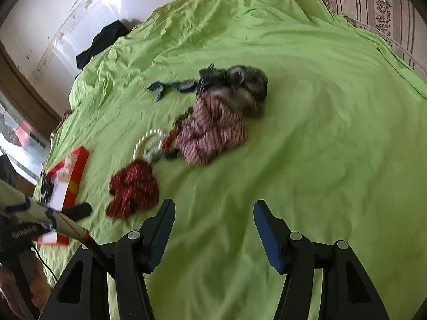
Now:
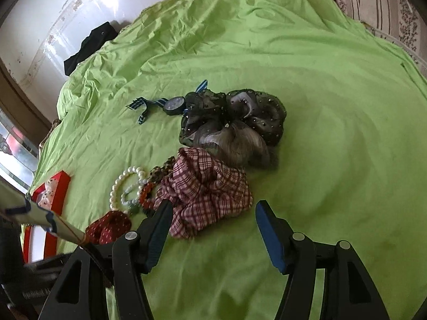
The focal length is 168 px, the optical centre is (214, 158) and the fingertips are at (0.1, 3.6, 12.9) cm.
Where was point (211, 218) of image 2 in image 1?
[218, 143]
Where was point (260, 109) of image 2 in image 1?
[249, 77]
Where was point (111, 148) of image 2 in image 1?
[132, 121]
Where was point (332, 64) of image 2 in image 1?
[312, 51]
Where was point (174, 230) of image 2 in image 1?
[190, 158]
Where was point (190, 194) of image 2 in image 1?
[204, 126]
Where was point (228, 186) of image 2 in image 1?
[229, 122]
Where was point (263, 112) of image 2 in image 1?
[252, 79]
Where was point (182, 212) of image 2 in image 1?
[197, 142]
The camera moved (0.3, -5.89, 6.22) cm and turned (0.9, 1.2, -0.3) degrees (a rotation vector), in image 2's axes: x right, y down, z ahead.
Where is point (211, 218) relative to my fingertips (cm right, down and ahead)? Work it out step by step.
Same point in image 1: (218, 143)
Lens distortion: small
Corrected for the turn = (218, 143) rotated by (-0.9, -1.2, 0.3) degrees = (215, 146)
Disparity in y = 146 - 218 = -72 px
Pixels from centre = 146 - 158 = -12 px
Depth = (focal length × move down - pixels from centre × move ahead) / disparity = (168 × (-5.89) - (-12) × 6.22) / (-72) = (-989.52 - (-74.64)) / (-72) = -914.88 / (-72) = 12.7 cm
Right of the camera ≈ -0.2 cm
Down from the camera ≈ 4.7 cm
From the fingertips = (right, down, depth) - fingertips = (-0.2, 4.7, 12.7) - (0.1, 3.6, 12.9) = (-0.3, 1.1, -0.2) cm
If I closed now, would that point be between the fingertips? maybe
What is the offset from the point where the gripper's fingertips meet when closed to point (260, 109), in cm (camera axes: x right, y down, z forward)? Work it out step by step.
Same point in image 1: (249, 77)
Lens distortion: too large to triangulate
Depth ≈ 13.3 cm
Right of the camera ≈ 3.9 cm
Down from the camera ≈ -4.1 cm
From the fingertips = (right, down, depth) - fingertips = (3.9, -4.1, 13.3) - (0.1, 3.6, 12.9) = (3.8, -7.7, 0.4) cm
If I closed now, would that point be between the fingertips? no
